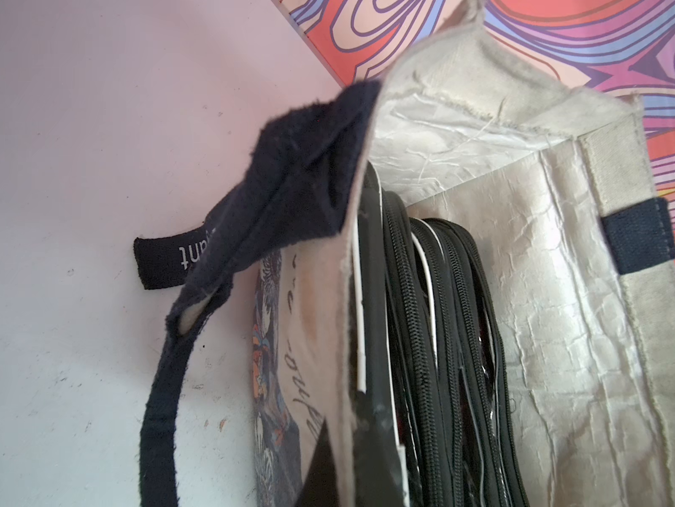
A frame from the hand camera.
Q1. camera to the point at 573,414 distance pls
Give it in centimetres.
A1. 20.4cm

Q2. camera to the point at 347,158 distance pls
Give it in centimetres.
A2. 6.9cm

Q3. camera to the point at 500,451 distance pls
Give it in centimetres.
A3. 18.0cm

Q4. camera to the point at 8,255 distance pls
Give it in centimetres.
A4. 17.2cm

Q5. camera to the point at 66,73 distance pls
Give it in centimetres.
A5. 20.6cm

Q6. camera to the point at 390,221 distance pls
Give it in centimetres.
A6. 15.1cm

